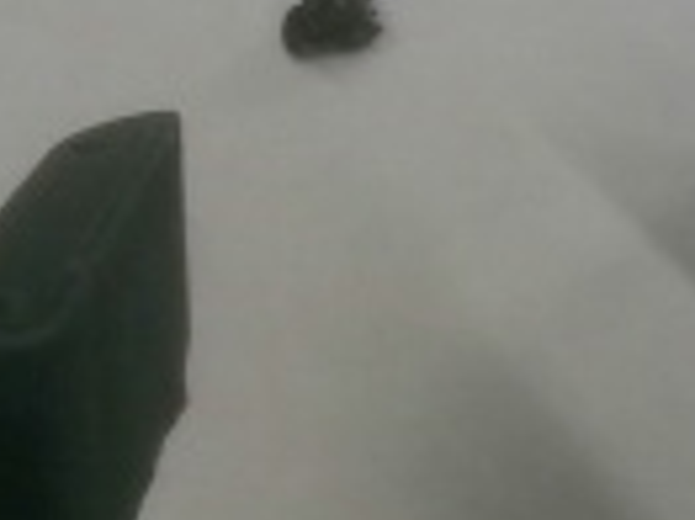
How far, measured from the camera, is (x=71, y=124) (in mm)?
180

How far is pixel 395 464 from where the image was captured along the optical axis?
0.148 m

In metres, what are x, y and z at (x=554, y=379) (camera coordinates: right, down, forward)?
(0.027, 0.015, 0.152)

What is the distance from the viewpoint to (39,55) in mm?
189

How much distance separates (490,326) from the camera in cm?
15.6

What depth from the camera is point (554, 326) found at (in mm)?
156

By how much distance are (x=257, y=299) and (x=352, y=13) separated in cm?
5.3

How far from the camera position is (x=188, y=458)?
0.151 meters

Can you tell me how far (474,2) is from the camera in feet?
0.614

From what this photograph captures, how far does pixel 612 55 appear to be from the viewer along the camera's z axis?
0.179 m

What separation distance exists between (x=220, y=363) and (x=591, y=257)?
0.053m

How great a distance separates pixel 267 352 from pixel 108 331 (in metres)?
0.083

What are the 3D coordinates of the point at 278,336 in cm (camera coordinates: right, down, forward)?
(-0.9, 1.0, 15.9)

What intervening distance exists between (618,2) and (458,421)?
3.06 inches

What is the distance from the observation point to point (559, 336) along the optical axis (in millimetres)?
155

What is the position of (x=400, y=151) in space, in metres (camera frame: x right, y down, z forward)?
(0.008, -0.017, 0.173)
